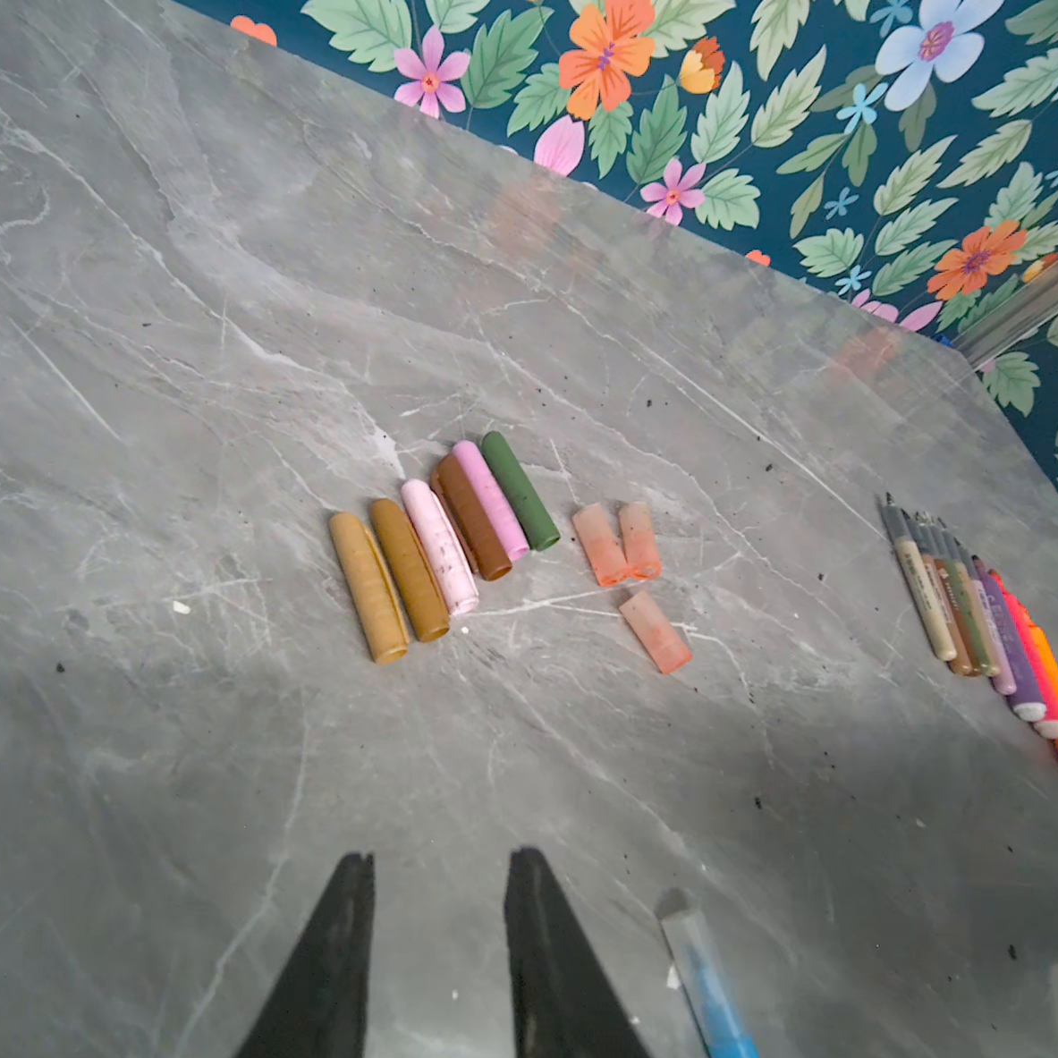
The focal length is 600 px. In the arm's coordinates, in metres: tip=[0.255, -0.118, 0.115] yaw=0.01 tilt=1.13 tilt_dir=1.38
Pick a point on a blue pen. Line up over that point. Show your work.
Blue pen: at (715, 1015)
Spot straight below the gripper: (294, 946)
Gap right in the picture ≈ 0.143 m
Gap up in the picture ≈ -0.016 m
Picture right, in the arm's axes = (cos(yaw), sin(yaw)) = (cos(0.01), sin(0.01)) = (1.000, 0.010)
Picture up, in the arm's axes = (-sin(yaw), cos(yaw)) = (-0.010, 1.000)
Move = gap right × picture right + gap up × picture up = 0.143 × (1.000, 0.010) + (-0.016) × (-0.010, 1.000) = (0.143, -0.015) m
New position = tip + move = (0.255, -0.118) + (0.143, -0.015) = (0.398, -0.133) m
Distance to move = √(0.143² + (-0.015)²) = 0.144 m
Already lined up (within 0.02 m)? 0.144 ≥ 0.02, so no
